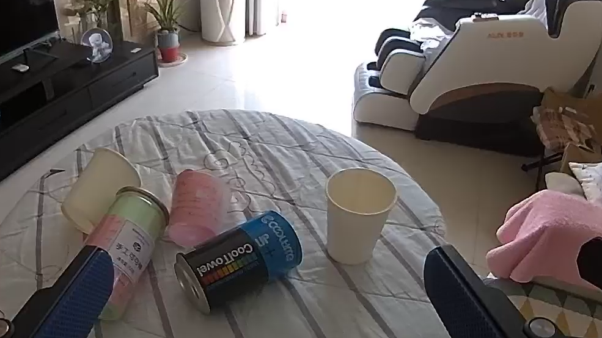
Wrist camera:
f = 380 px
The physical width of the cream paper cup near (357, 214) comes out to 6.0 cm.
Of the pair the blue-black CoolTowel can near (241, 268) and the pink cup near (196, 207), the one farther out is the pink cup.
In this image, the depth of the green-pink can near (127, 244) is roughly 33.0 cm.
